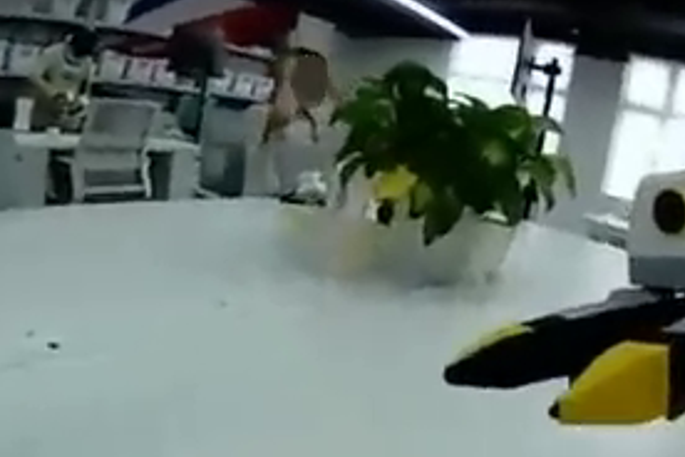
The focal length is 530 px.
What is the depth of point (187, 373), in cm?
39.3
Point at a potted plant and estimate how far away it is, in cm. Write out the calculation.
Position in the image: (452, 165)
Edges: (378, 226), (502, 104)
Size in the image = sqrt((502 - 378)**2 + (226 - 104)**2) = 174 px
Physical size ~ 26.1 cm
Depth = focal length * physical size / size in the image = 530 * 26.1 / 174 = 79.5 cm
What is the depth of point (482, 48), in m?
5.75
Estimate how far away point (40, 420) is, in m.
0.28
